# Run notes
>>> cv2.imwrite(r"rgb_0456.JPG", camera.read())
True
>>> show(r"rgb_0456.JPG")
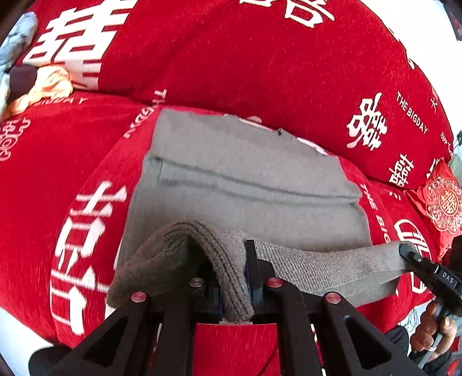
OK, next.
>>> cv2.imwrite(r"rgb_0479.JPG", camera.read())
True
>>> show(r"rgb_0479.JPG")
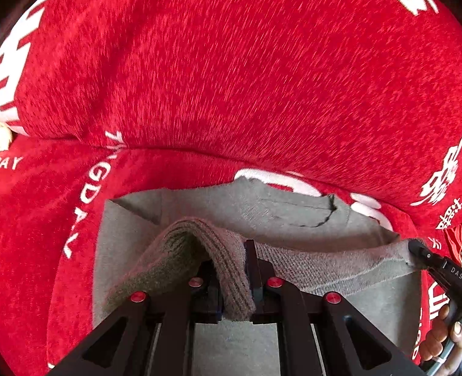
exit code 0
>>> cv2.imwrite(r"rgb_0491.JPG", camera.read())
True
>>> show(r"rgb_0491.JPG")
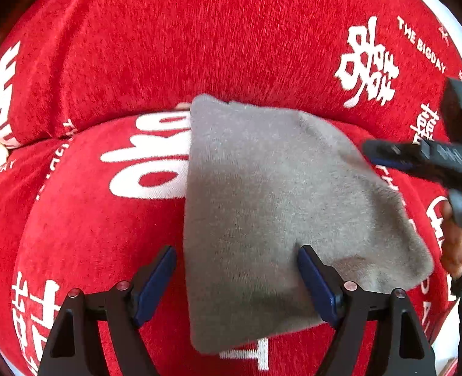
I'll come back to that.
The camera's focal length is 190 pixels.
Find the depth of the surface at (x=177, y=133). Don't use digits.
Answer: twenty-six centimetres
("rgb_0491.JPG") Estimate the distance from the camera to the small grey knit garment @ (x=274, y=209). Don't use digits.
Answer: thirteen centimetres
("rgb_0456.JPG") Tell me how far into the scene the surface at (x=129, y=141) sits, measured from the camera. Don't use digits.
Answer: thirty centimetres
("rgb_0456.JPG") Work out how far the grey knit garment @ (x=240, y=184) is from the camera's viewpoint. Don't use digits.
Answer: twenty-six centimetres
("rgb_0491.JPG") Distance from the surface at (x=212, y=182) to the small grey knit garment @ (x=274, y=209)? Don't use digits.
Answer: five centimetres
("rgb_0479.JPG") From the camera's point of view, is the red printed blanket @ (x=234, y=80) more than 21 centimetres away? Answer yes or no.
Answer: no
